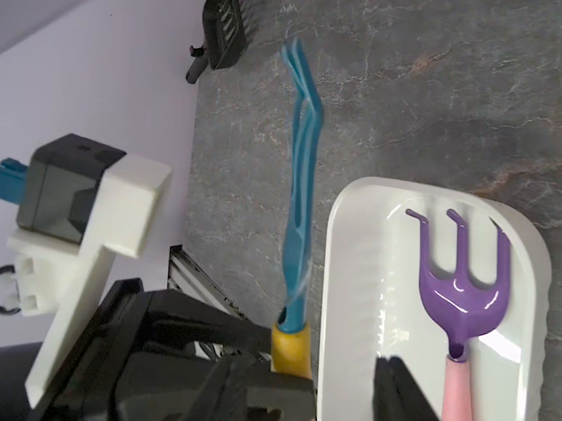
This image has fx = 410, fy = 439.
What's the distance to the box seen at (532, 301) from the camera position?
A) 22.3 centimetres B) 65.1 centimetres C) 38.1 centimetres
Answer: A) 22.3 centimetres
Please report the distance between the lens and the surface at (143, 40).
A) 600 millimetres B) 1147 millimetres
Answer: A) 600 millimetres
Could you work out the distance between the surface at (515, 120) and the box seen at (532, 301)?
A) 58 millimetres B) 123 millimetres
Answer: B) 123 millimetres
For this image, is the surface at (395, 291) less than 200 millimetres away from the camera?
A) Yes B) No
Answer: B) No
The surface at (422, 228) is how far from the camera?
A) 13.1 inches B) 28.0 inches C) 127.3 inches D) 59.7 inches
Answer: A) 13.1 inches
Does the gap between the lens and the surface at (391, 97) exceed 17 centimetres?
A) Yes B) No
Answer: A) Yes
